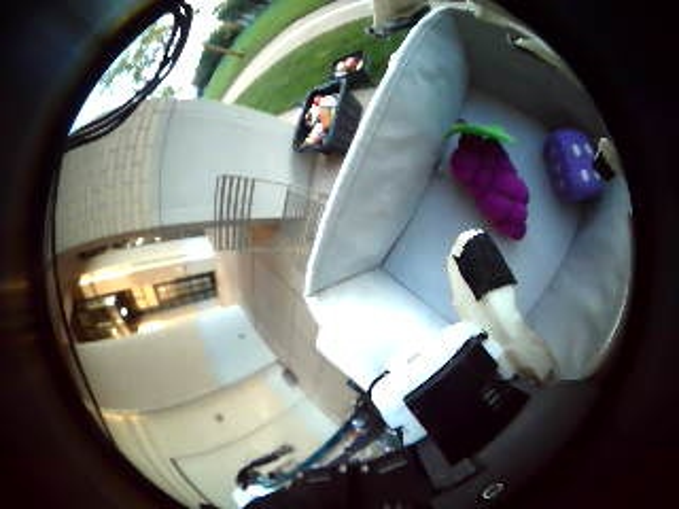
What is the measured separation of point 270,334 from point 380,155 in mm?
3256

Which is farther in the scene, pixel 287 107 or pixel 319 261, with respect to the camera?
pixel 287 107

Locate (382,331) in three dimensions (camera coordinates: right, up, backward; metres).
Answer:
(0.043, -0.078, -0.141)

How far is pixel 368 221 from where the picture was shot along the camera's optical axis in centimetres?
14.2

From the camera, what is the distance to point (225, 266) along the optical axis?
4008mm

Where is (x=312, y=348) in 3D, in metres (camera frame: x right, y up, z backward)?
(-0.303, -1.215, -1.785)

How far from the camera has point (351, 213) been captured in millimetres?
122

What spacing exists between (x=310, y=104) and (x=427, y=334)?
1.460 m

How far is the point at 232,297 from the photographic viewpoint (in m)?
4.110

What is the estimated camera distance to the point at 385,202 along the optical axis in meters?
0.141

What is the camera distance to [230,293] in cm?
422.1

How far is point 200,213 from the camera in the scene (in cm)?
81.3

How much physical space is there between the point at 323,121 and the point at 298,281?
149.7 centimetres

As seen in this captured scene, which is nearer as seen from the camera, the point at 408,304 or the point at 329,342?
the point at 408,304

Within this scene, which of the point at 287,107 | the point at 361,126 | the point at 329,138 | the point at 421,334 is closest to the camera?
the point at 361,126

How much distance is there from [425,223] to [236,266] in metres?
3.900

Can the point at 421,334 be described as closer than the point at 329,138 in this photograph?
Yes

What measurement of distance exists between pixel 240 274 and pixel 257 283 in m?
0.954

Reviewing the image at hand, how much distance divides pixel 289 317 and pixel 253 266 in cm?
114.3

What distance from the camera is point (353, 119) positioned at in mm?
923

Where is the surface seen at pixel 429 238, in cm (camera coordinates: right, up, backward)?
(12.1, 1.6, -19.4)

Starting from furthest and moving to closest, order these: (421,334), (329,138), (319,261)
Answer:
(329,138) > (421,334) > (319,261)

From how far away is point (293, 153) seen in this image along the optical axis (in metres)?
1.137
